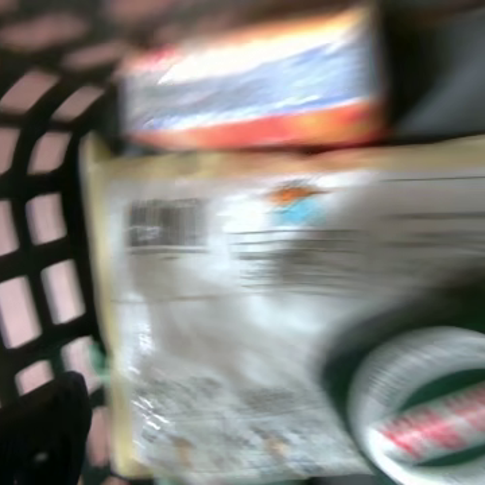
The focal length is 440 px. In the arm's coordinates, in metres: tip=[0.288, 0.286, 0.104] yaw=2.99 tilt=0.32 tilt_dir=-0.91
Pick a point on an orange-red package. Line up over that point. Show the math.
Orange-red package: pixel (272, 85)
Going straight down, the gripper lands at: (314, 324)
Offset right in the image ≈ -0.010 m
Offset up in the image ≈ 0.068 m
Image right, in the arm's axes = (cos(yaw), sin(yaw)) = (cos(2.99), sin(2.99)) = (-0.989, 0.151)
Image up, in the arm's axes = (-sin(yaw), cos(yaw)) = (-0.151, -0.989)
Move = offset right · image right + offset up · image up = -0.010 · (-0.989, 0.151) + 0.068 · (-0.151, -0.989) = (0.000, -0.069) m
New position = tip + move = (0.288, 0.286) + (0.000, -0.069) = (0.288, 0.217) m
Length of the move = √(0.000² + (-0.069)²) = 0.069 m
Lined up already (within 0.02 m)? 0.069 ≥ 0.02, so no
